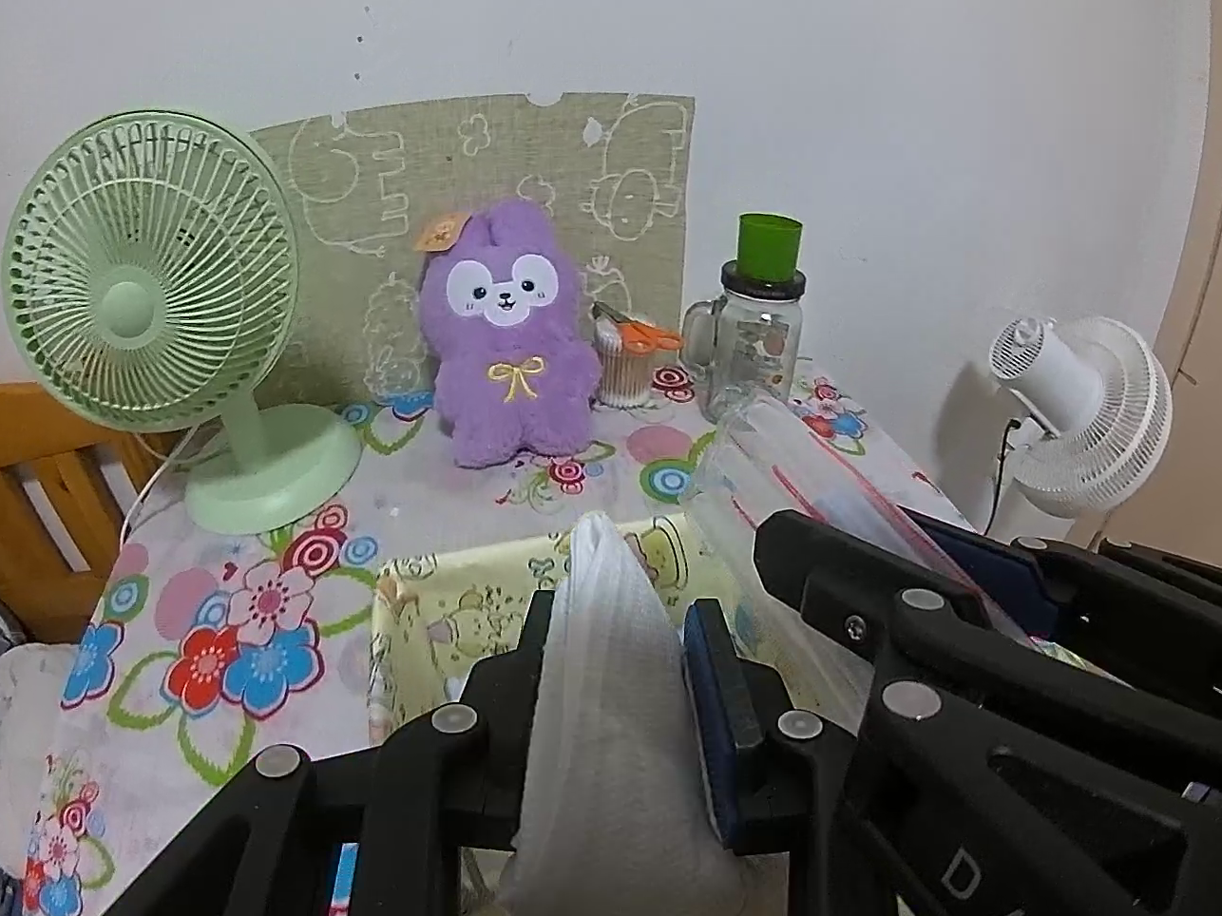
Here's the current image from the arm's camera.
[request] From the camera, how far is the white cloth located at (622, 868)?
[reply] 2.4 inches
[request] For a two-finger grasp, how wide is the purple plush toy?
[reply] 4.8 inches
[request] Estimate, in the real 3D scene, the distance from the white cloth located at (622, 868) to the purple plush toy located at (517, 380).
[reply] 16.3 inches
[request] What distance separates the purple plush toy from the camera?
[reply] 17.7 inches
